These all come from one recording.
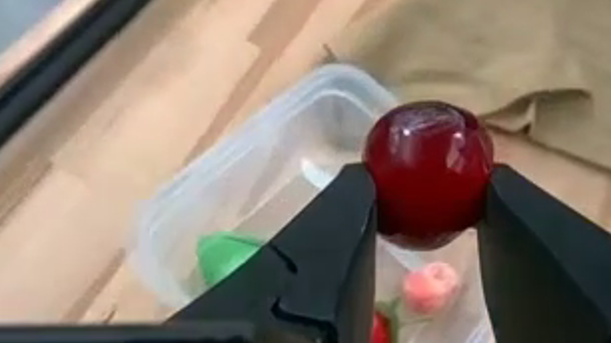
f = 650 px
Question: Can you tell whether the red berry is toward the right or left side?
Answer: right

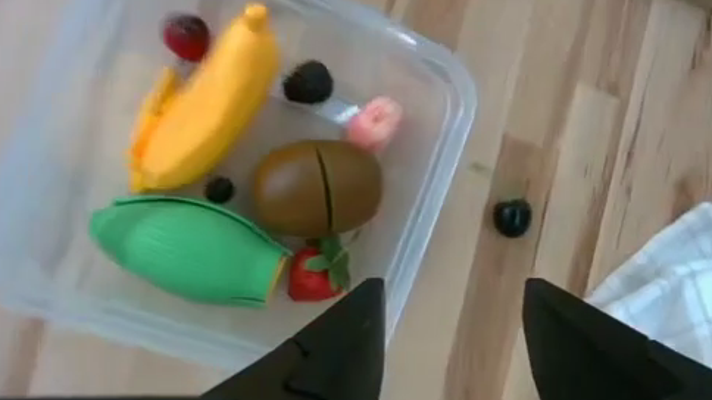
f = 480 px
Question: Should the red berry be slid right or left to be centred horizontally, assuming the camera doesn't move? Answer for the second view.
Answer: right

